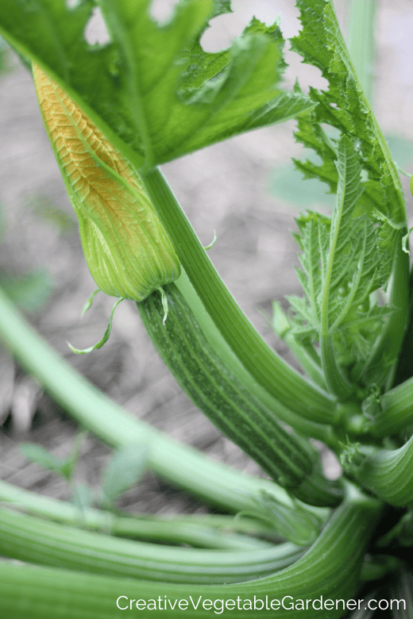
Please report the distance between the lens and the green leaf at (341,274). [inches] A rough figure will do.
Its depth is about 13 in.
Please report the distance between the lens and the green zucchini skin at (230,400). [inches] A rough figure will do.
Its depth is about 14 in.
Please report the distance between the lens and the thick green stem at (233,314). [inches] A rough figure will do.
Its depth is about 13 in.
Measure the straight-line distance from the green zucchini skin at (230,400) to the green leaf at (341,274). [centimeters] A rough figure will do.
About 7 cm, straight-line.
